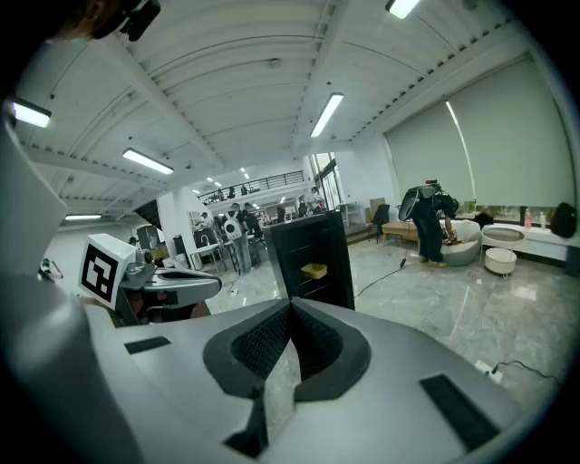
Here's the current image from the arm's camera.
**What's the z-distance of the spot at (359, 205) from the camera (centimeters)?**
It's roughly 410 cm from the lens.

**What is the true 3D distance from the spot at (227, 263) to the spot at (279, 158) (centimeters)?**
Looks like 341 cm.

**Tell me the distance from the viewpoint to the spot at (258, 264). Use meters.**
Around 3.56 m.

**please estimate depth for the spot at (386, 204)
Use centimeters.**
I'd estimate 288 cm.

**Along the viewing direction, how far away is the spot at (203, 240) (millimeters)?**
Roughly 3567 mm.

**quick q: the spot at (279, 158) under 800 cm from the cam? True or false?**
True

